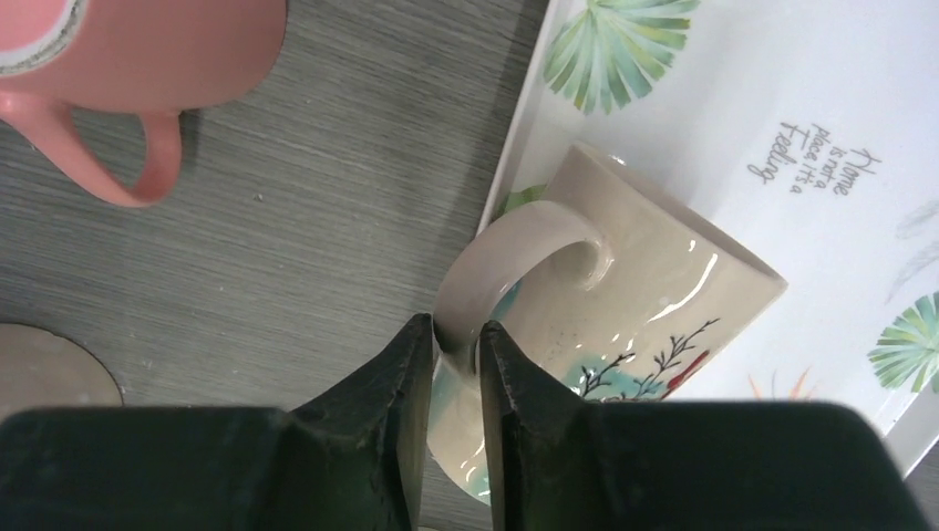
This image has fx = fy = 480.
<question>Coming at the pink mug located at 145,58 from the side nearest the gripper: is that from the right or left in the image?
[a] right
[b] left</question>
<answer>[a]</answer>
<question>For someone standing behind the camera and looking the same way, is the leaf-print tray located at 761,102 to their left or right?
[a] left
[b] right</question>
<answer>[b]</answer>
